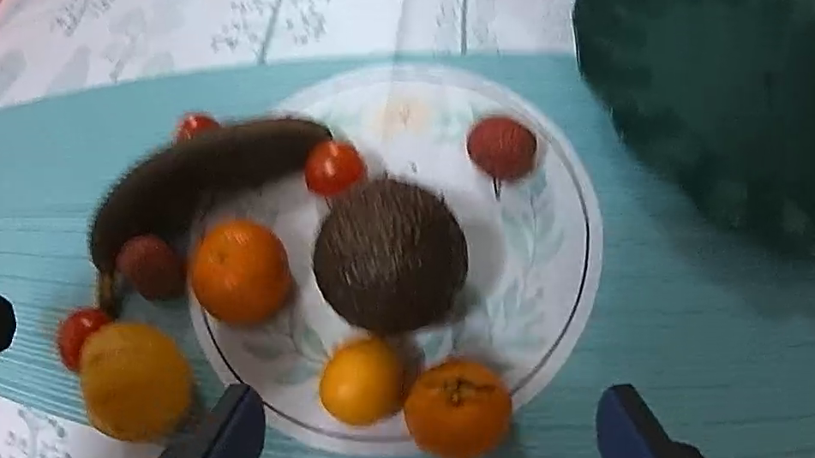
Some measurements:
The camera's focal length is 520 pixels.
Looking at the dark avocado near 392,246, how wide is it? Around 2.2 inches.
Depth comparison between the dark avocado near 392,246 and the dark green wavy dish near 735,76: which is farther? The dark green wavy dish.
